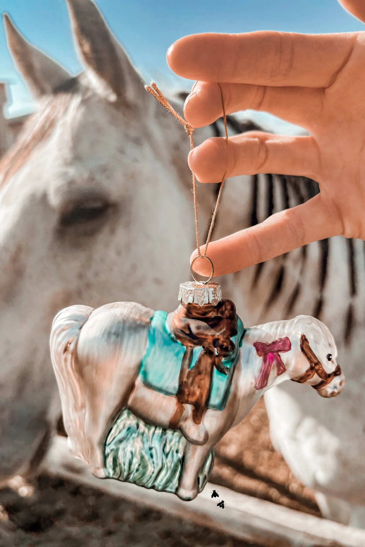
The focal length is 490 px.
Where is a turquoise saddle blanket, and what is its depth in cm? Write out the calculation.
Location: (171, 361)
Edge pixels: (146, 349), (231, 379)
Size in pixels = sqrt((231 - 146)**2 + (379 - 349)**2) = 90 px
True size ~ 3.3 cm
Depth = focal length * true size / size in pixels = 490 * 3.3 / 90 = 18.0 cm
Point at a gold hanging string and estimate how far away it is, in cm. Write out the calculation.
Location: (189, 132)
Edge pixels: (153, 81), (210, 262)
Size in pixels = sqrt((210 - 153)**2 + (262 - 81)**2) = 190 px
True size ~ 7.2 cm
Depth = focal length * true size / size in pixels = 490 * 7.2 / 190 = 18.6 cm
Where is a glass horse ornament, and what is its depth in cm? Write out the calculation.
Location: (175, 382)
Edge pixels: (63, 406), (335, 345)
Size in pixels = sqrt((335 - 63)**2 + (406 - 345)**2) = 279 px
True size ~ 10.2 cm
Depth = focal length * true size / size in pixels = 490 * 10.2 / 279 = 17.9 cm
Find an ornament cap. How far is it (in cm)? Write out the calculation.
Location: (199, 293)
Edge pixels: (179, 292), (221, 293)
Size in pixels = sqrt((221 - 179)**2 + (293 - 292)**2) = 42 px
True size ~ 1.5 cm
Depth = focal length * true size / size in pixels = 490 * 1.5 / 42 = 17.5 cm
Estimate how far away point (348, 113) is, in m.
0.217
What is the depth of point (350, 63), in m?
0.199
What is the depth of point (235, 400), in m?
0.180
